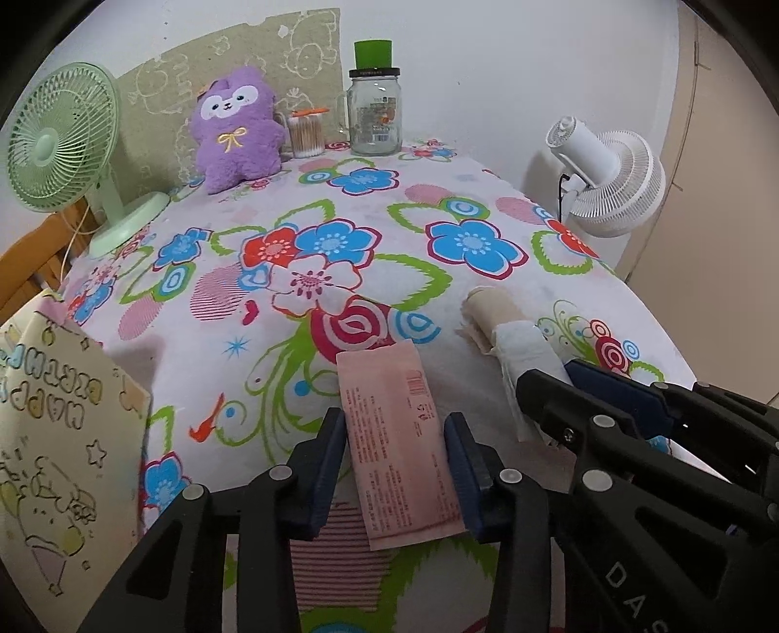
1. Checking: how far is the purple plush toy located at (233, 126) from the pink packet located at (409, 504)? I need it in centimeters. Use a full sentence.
The purple plush toy located at (233, 126) and the pink packet located at (409, 504) sit about 46.5 cm from each other.
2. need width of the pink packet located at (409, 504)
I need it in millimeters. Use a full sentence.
The pink packet located at (409, 504) has a width of 37 mm.
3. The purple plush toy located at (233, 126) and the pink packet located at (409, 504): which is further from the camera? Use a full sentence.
Of the purple plush toy located at (233, 126) and the pink packet located at (409, 504), the one farther from the camera is the purple plush toy.
